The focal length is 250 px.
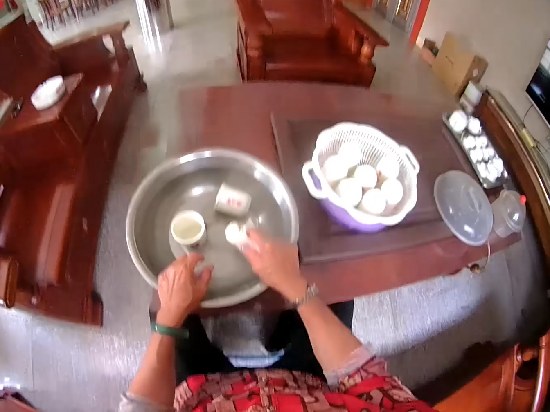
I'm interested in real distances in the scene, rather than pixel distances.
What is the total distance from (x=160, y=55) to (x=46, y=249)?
209.9 centimetres

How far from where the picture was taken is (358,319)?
98.9 centimetres

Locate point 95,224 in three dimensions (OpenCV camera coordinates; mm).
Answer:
(-807, 95, 935)

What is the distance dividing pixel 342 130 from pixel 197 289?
484 mm

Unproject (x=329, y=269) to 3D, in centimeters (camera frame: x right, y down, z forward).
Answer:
(12.9, 14.6, 56.2)

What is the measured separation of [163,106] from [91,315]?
1.375 m

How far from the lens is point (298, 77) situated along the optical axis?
51.78 inches

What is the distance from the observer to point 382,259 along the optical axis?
1.920ft

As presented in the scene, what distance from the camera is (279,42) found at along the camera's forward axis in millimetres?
1166

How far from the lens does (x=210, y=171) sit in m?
0.557

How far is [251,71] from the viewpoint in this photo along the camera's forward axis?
1.231m

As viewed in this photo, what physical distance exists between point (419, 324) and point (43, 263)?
159.2 cm

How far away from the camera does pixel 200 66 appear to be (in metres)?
1.867

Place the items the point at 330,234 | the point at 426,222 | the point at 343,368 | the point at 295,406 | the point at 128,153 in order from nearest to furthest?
the point at 295,406
the point at 343,368
the point at 330,234
the point at 426,222
the point at 128,153

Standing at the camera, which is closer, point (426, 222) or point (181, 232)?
point (181, 232)

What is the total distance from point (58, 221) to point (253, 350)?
0.909 m

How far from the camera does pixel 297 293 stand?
0.395m

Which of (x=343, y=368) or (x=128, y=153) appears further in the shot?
(x=128, y=153)

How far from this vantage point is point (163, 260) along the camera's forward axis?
495 mm

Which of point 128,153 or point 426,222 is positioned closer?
point 426,222

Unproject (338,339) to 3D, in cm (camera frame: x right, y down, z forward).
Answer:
(10.7, 20.9, 34.9)

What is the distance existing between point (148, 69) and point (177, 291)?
213.8 centimetres

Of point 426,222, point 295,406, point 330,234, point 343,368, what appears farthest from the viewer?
point 426,222
